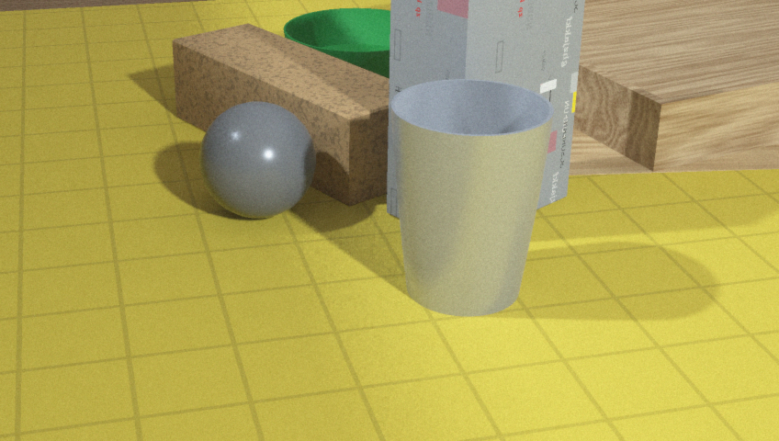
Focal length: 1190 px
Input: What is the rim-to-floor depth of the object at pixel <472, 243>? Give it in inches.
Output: 2.4 inches
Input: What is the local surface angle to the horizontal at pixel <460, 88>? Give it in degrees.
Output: 86 deg
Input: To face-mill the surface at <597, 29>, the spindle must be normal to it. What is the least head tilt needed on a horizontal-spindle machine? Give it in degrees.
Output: 90 deg
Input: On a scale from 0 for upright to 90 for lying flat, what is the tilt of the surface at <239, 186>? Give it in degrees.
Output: 3 deg
